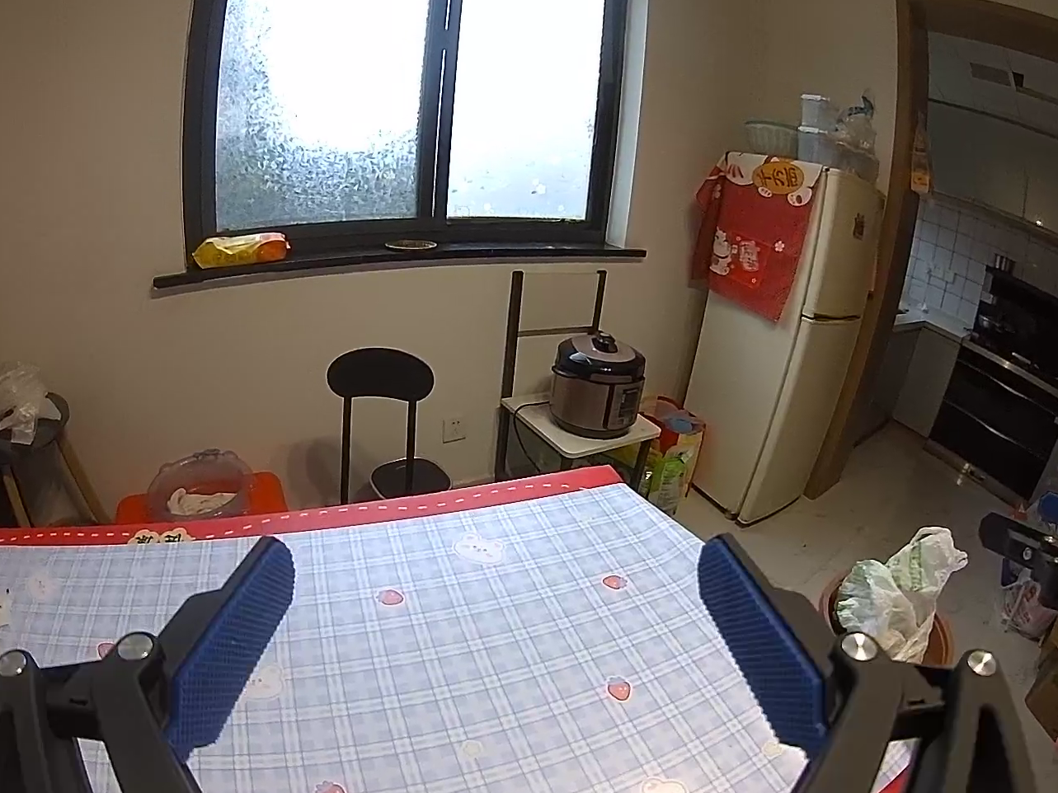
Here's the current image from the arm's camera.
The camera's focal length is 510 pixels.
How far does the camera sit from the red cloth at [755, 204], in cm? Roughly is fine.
around 149 cm
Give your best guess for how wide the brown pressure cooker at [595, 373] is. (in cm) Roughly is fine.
around 26 cm
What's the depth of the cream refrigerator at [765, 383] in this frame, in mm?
around 1587 mm
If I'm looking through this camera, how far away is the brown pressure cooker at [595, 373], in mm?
around 1381 mm
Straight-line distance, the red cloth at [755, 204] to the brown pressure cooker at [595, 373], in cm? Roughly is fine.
around 86 cm
